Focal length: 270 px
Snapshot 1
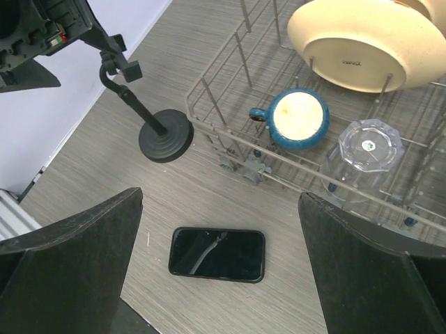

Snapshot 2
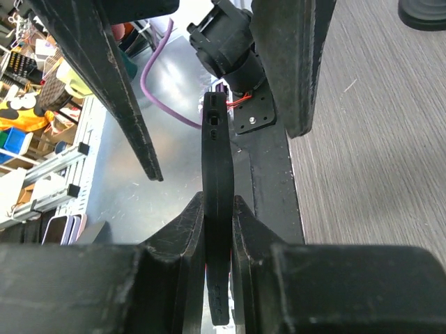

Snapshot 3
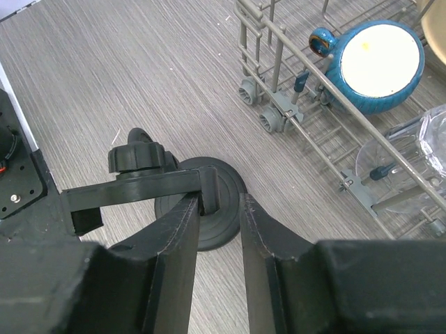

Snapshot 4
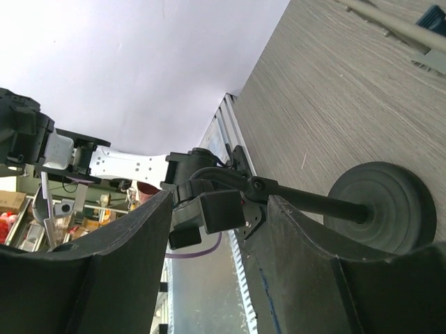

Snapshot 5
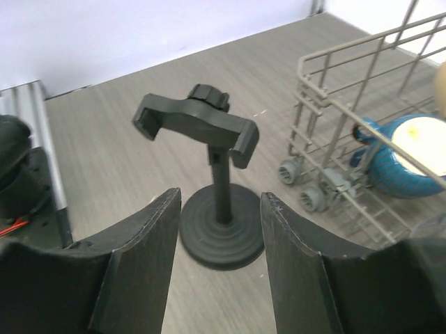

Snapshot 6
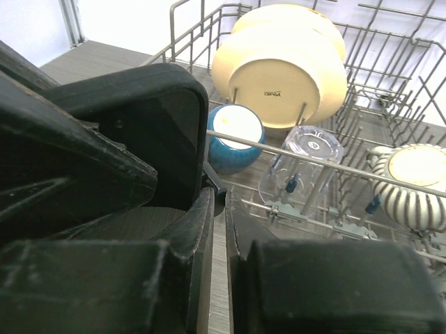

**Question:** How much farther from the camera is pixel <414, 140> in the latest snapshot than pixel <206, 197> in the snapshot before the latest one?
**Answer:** 20.4cm.

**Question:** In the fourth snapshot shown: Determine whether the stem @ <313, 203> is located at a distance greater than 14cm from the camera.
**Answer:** Yes.

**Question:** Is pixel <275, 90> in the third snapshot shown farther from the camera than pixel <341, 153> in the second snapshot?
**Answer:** No.

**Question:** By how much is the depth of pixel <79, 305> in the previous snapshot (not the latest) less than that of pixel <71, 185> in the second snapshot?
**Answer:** 57.6cm.

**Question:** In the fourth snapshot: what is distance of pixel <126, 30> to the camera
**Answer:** 59.0cm.

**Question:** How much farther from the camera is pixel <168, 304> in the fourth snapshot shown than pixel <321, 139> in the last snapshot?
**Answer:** 45.6cm.

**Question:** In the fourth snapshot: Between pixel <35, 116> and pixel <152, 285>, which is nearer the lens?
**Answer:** Pixel <152, 285>.

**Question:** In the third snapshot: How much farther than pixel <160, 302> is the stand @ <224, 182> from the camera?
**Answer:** 25.0cm.

